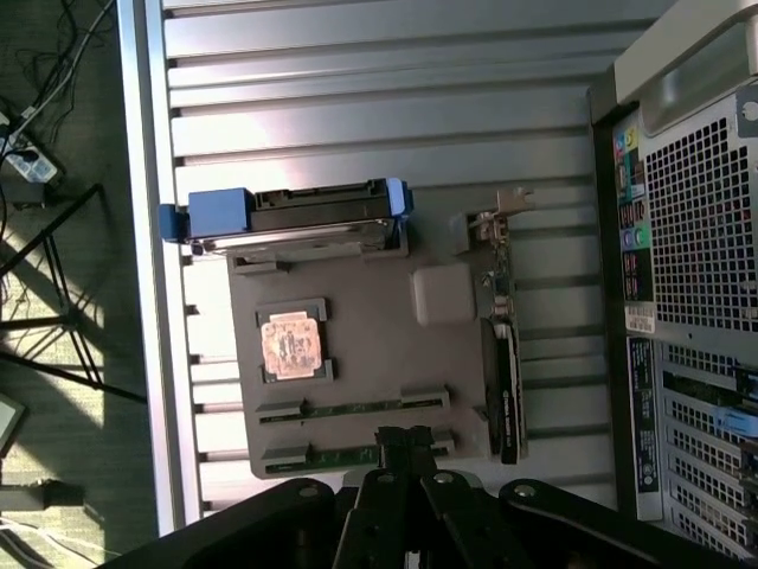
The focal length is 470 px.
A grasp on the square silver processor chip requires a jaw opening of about 44mm.
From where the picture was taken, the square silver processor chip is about 351mm away.
